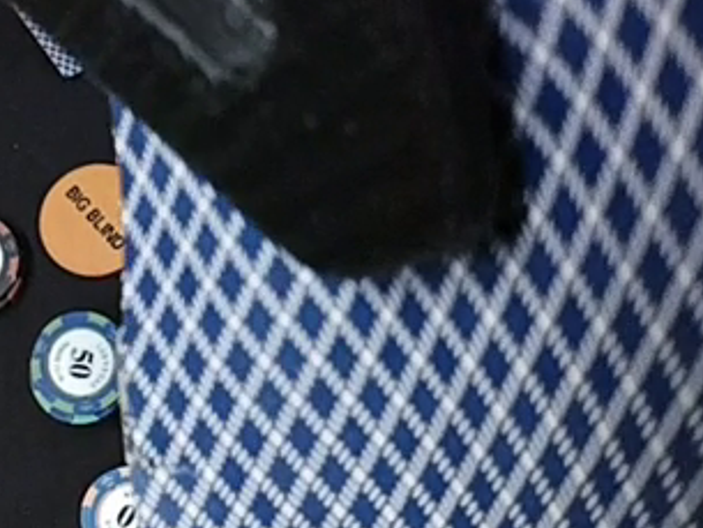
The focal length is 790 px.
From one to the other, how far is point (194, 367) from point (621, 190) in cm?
3.4

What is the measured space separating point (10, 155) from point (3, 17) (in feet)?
0.234

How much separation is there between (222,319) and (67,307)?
269 mm

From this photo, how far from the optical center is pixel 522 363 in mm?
47

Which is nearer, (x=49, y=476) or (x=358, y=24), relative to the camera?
(x=358, y=24)

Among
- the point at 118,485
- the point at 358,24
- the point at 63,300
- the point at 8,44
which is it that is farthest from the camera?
the point at 8,44

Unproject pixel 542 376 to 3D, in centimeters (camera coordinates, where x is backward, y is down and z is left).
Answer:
(-4.7, 0.7, -1.2)

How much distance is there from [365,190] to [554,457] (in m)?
0.021

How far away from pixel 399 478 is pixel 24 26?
0.341 meters

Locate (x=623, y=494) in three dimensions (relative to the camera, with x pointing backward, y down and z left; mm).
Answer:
(-46, 15, -17)

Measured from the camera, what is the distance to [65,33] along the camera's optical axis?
4.9 centimetres

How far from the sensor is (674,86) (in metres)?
0.040

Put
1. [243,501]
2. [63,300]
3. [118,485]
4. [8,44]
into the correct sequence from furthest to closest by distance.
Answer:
[8,44] → [63,300] → [118,485] → [243,501]

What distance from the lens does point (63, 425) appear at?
0.954 ft

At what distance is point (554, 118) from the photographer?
42 mm

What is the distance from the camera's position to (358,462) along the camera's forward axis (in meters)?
0.054

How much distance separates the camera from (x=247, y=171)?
4.8 centimetres

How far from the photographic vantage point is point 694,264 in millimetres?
42

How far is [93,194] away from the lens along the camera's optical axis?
1.035 ft

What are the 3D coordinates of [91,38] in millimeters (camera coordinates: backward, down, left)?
(-48, -15, 17)

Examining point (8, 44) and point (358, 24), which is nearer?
point (358, 24)

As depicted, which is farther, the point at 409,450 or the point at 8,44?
the point at 8,44

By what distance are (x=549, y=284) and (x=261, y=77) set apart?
21mm
